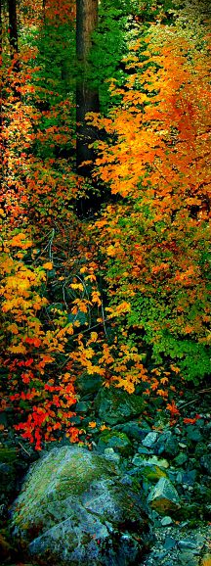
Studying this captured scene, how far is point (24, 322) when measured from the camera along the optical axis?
17.5 ft

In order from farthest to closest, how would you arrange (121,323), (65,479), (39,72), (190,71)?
1. (39,72)
2. (121,323)
3. (190,71)
4. (65,479)

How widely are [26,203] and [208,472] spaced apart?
6.34 meters

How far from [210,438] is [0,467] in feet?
8.58

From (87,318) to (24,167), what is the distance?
3.76 metres

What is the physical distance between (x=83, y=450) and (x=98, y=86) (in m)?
8.64

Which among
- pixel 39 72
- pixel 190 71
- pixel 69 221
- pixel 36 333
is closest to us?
pixel 36 333

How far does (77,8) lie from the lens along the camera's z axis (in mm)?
10001

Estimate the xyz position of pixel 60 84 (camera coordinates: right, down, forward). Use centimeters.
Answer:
(-119, -518, 1105)

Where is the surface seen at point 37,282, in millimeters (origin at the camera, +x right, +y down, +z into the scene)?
(-787, -5, 4864)

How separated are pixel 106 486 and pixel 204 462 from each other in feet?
4.81

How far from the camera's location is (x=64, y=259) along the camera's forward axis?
323 inches

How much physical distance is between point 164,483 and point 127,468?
51 cm

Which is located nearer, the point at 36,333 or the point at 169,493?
the point at 169,493

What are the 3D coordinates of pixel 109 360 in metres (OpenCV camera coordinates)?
(0.06, 1.11, 5.99)

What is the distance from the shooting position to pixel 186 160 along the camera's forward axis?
5412 millimetres

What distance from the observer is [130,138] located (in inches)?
237

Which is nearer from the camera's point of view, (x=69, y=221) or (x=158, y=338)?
(x=158, y=338)

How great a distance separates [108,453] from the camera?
15.7 feet

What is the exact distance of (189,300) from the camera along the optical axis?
5.30m

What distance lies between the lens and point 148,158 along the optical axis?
562cm

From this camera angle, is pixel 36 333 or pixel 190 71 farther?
pixel 190 71

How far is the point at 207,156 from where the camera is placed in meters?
5.39
